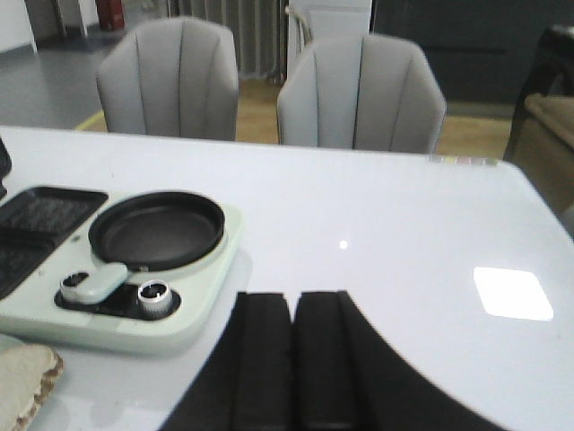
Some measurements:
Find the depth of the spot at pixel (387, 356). about 0.081 m
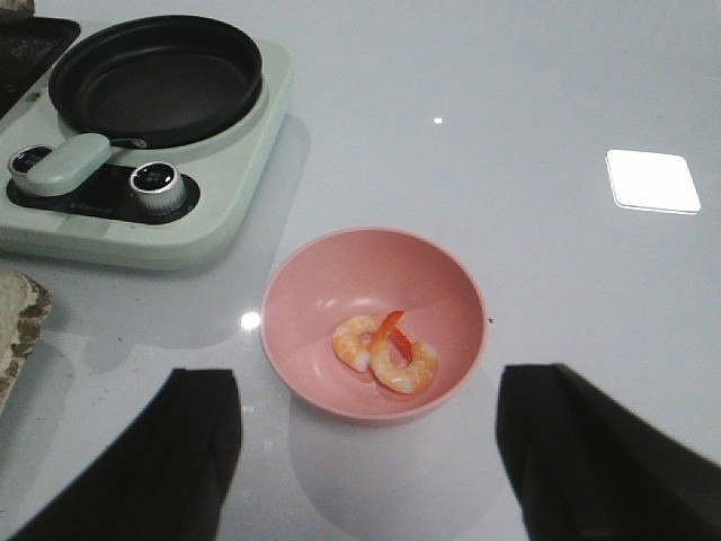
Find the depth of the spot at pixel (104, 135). about 0.406 m
